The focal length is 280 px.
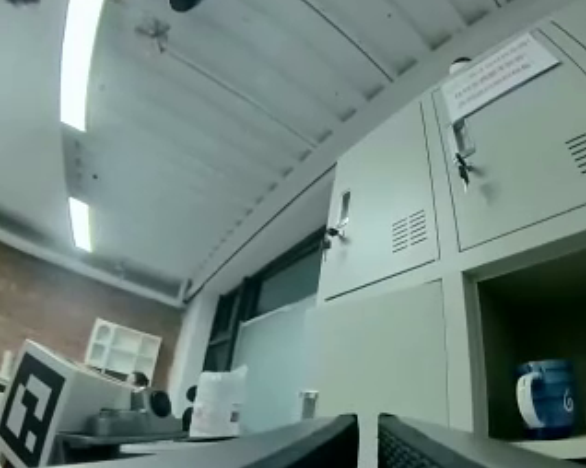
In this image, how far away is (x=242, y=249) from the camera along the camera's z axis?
118.50 inches

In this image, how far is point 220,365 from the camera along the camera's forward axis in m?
3.203

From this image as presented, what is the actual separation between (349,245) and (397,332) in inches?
9.44

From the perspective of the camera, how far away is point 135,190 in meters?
2.846

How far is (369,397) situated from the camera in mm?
315

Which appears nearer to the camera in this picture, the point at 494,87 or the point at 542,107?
the point at 542,107

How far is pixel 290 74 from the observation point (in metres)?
1.680

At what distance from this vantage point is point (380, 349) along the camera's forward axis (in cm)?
34.2

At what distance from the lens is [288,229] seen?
102.04 inches

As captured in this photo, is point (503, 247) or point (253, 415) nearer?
point (503, 247)

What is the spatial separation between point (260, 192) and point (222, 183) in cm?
36.1

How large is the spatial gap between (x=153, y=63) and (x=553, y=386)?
2.351 metres

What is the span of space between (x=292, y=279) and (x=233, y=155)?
125.8 cm

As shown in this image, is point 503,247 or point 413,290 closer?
point 503,247

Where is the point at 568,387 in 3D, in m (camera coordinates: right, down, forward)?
(0.299, 0.166, 0.182)

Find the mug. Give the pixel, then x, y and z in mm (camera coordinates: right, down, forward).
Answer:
(548, 397), at (269, 173, 186)

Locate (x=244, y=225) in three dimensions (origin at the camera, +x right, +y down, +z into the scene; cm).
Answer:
(-51.1, -9.0, 299.8)

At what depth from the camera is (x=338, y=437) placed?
8.4 cm
